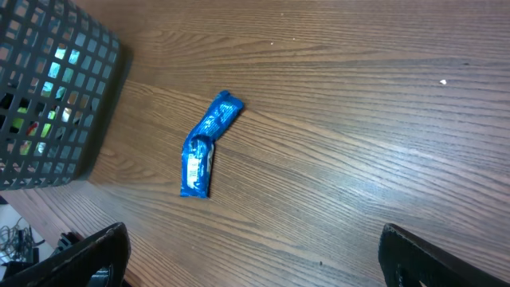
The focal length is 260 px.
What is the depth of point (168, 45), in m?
0.549
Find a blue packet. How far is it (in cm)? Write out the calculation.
Position in the image: (225, 107)
Edge pixels: (185, 196), (226, 91)
Span in the image = sqrt((226 - 185)**2 + (196 - 91)**2) = 113 px
Physical span ~ 19.2 cm
Depth = focal length * physical span / span in the image = 260 * 19.2 / 113 = 44.2 cm
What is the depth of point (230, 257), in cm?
39.2
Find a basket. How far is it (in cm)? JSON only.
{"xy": [64, 57], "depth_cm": 46.3}
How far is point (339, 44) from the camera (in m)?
0.376
